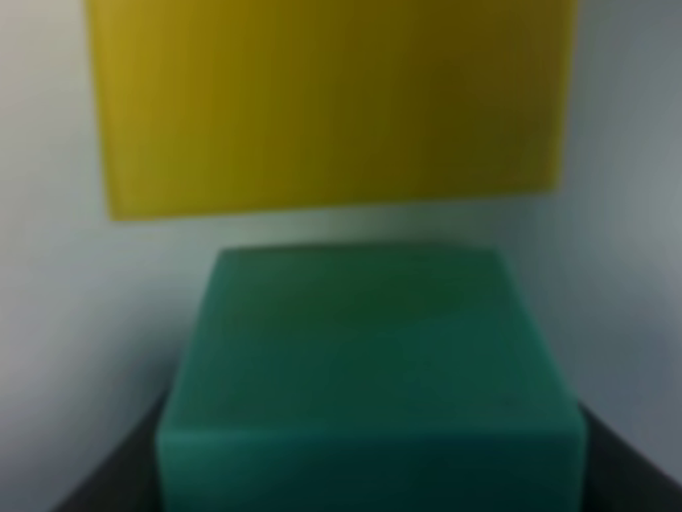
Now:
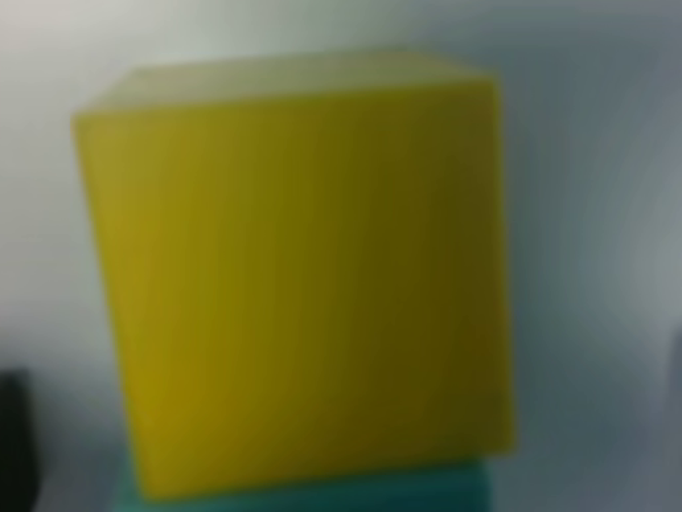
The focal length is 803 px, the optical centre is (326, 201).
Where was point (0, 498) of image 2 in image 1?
on the gripper
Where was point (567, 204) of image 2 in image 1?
out of view
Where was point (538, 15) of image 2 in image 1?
out of view
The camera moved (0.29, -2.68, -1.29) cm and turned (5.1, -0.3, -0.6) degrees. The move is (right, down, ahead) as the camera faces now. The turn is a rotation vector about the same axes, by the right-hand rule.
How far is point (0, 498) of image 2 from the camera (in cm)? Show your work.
In image 1: it moves with the camera, so can't triangulate
Depth by eye ≈ 11.0 cm
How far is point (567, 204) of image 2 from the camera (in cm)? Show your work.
In image 1: out of view, so can't triangulate
Depth by eye ≈ 12.3 cm
